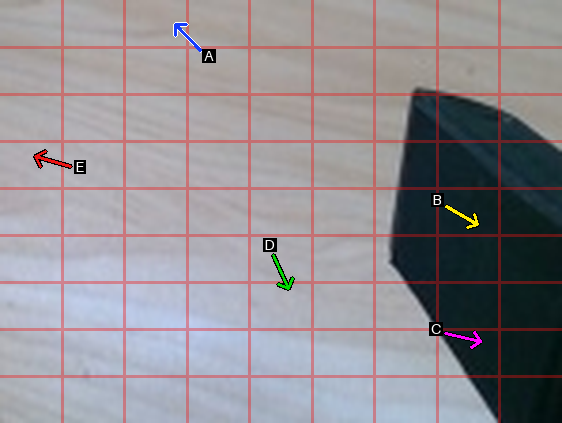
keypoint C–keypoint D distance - 18 centimetres
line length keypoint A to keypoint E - 9 centimetres
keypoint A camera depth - 34 centimetres
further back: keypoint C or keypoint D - keypoint D
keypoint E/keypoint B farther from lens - keypoint E
